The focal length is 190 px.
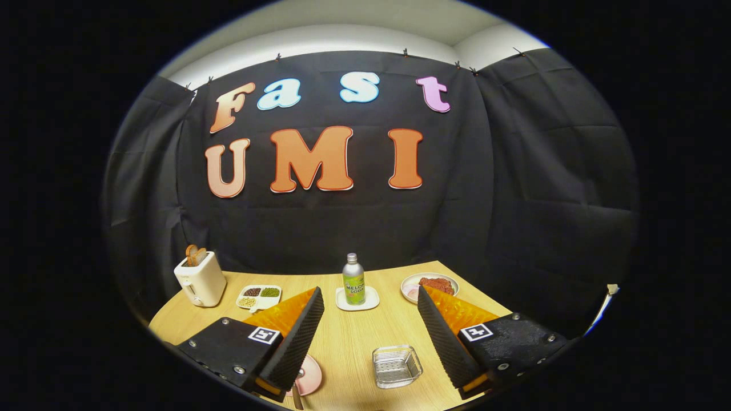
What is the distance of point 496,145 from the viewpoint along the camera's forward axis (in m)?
0.730

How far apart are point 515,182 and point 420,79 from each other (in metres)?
0.773

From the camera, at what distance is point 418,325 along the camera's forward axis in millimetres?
397

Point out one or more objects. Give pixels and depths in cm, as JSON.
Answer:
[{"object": "worktop", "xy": [354, 342], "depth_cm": 34.7}]

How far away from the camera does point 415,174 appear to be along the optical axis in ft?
2.632

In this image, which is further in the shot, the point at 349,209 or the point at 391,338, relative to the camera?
the point at 349,209

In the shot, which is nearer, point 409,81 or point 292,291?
point 292,291

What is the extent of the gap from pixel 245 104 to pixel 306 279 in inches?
40.60

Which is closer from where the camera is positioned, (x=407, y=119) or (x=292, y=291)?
(x=292, y=291)

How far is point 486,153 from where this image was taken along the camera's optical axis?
2.466 feet

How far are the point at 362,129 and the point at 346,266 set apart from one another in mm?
639

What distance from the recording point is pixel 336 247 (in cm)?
82.7

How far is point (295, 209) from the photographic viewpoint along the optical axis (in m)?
0.779

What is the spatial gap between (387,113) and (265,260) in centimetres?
99.6

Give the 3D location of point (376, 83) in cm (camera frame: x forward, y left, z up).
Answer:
(70.1, -3.0, 72.7)

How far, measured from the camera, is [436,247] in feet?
2.930

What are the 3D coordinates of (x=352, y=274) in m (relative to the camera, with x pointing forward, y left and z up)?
(0.476, 0.048, -0.189)

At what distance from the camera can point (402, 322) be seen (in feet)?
1.370
